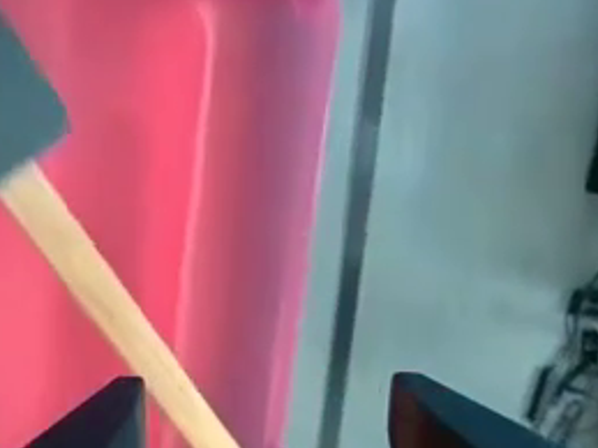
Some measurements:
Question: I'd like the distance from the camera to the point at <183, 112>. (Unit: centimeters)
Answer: 33.2 centimeters

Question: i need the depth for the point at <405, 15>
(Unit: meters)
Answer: 1.811 meters

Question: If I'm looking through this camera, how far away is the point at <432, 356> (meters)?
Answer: 2.108 meters

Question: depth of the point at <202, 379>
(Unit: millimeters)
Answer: 344 millimeters

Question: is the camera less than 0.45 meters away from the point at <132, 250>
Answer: yes

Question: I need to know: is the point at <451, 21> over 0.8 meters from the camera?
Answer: yes

